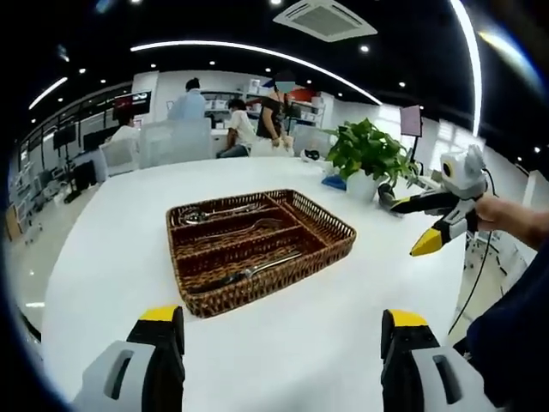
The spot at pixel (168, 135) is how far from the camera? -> Looks like 77.3 centimeters.
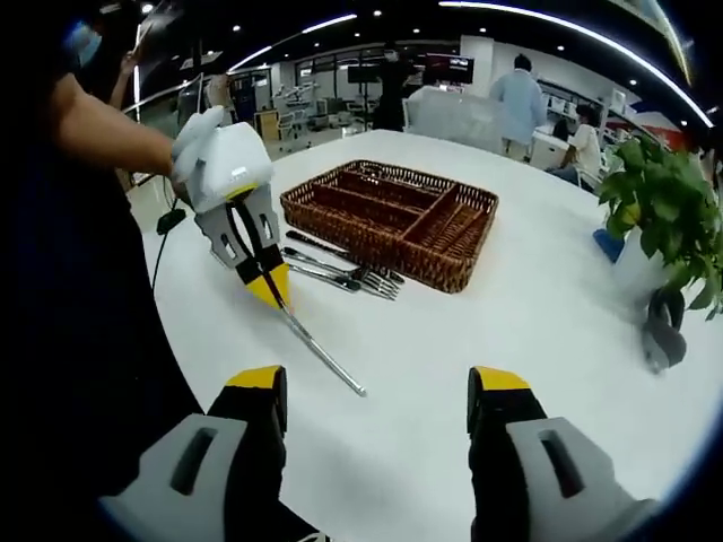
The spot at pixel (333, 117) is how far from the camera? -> Looks like 466.7 centimeters.
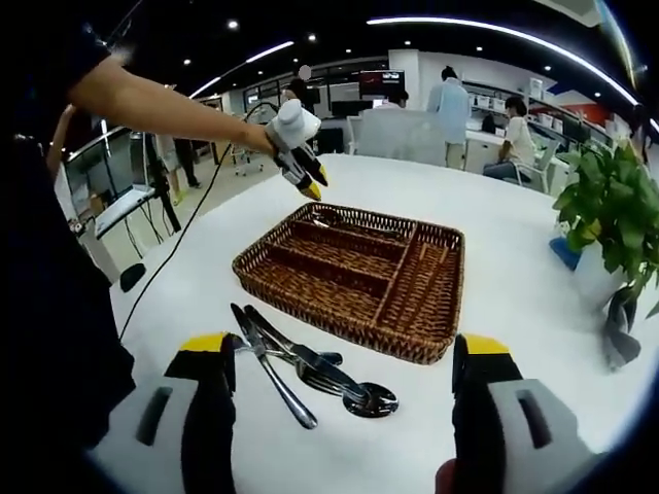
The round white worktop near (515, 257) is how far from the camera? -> Looks like 36.7 centimeters.
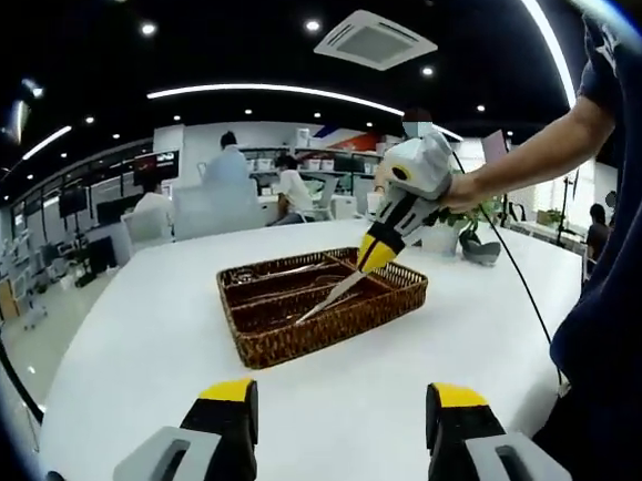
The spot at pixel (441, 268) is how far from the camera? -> Looks like 58.0 centimeters.
